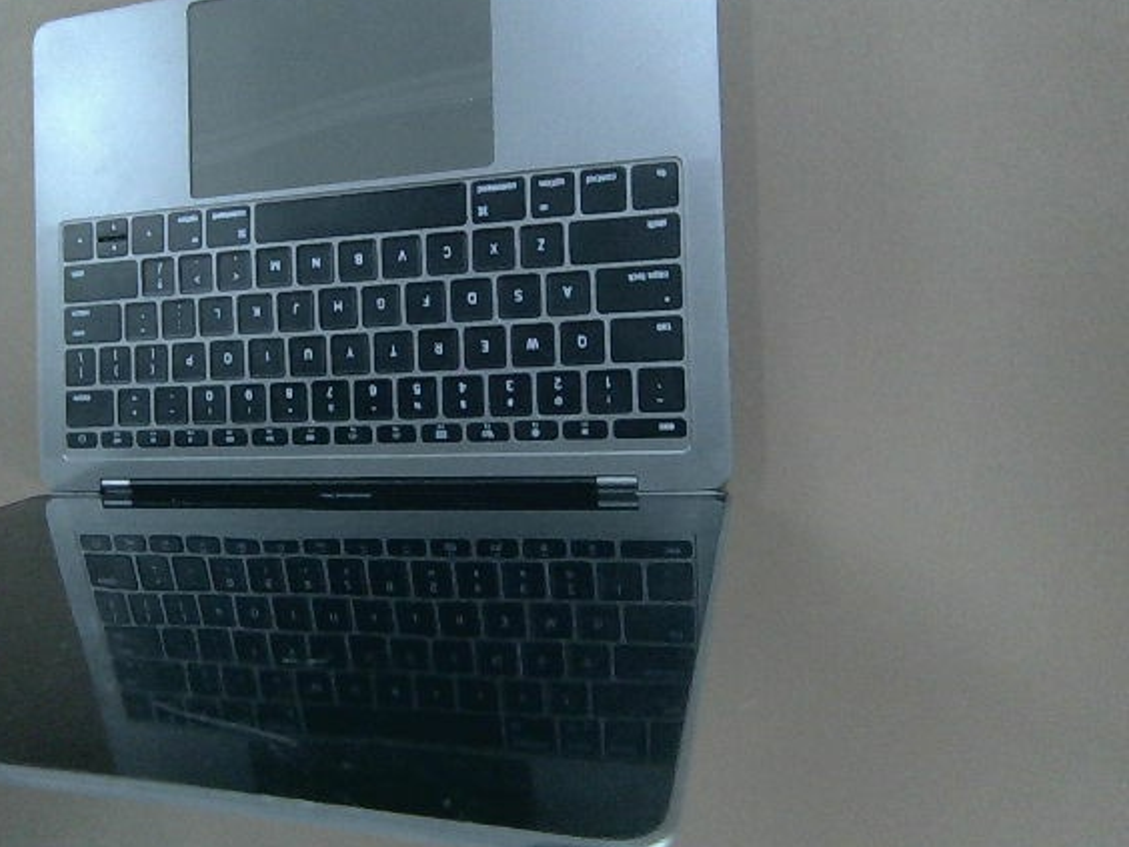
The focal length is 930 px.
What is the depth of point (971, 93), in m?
0.316
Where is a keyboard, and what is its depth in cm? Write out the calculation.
Position in the image: (503, 307)
Edge pixels: (367, 193), (375, 443)
Span in the image = √((375 − 367)² + (443 − 193)²) = 250 px
Real span ≈ 10.1 cm
Distance from the camera = focal length × real span / span in the image = 930 × 10.1 / 250 = 37.6 cm
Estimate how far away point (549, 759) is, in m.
0.166
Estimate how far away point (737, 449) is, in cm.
33.8
